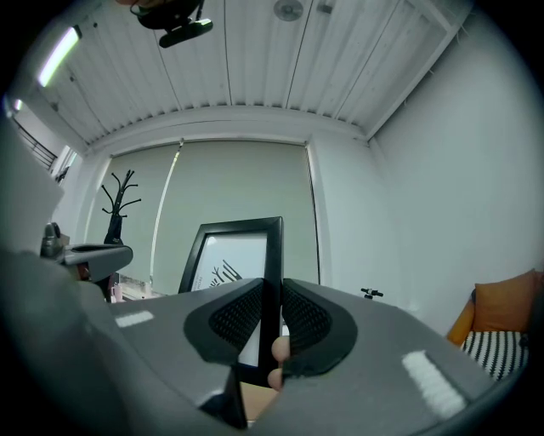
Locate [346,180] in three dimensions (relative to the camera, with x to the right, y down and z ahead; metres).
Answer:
(0.828, -0.403, 1.278)

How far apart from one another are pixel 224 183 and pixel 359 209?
147.8 cm

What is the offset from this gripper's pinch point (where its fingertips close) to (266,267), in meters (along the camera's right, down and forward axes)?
(0.002, -0.005, 0.008)

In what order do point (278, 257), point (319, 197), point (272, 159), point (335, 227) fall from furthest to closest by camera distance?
point (272, 159) > point (319, 197) > point (335, 227) > point (278, 257)

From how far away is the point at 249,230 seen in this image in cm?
13.4

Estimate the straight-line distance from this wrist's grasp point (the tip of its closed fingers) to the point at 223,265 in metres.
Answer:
0.047

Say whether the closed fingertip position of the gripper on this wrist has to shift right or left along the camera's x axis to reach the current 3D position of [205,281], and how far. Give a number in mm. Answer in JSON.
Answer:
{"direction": "left", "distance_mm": 63}

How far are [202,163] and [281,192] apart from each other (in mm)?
1003

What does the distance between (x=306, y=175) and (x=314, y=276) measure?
111.9 centimetres

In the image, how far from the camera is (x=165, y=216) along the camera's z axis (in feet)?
3.789

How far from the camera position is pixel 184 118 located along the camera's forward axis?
118.9cm

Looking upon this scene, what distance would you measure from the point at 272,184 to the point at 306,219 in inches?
20.74

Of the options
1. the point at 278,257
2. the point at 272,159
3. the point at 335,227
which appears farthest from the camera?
the point at 272,159

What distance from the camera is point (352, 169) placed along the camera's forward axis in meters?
1.339

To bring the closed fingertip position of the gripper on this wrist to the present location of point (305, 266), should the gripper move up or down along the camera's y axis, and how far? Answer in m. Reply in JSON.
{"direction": "down", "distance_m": 0.443}

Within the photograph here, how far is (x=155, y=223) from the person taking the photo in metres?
1.122

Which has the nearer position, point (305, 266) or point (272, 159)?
point (305, 266)

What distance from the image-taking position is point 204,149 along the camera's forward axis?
1.421m

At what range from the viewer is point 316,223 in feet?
4.311

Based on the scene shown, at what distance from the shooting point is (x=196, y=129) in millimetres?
1339

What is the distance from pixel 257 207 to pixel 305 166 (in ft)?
2.611

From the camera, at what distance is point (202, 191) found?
1275mm

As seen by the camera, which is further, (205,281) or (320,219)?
(320,219)

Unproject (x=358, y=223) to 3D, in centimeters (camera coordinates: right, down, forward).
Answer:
(87.7, 7.2, 115.5)

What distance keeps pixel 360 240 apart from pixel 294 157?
3.980 feet

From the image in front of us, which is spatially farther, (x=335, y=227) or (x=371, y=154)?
(x=371, y=154)

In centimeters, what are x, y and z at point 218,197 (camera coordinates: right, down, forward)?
(-56.2, -19.2, 127.4)
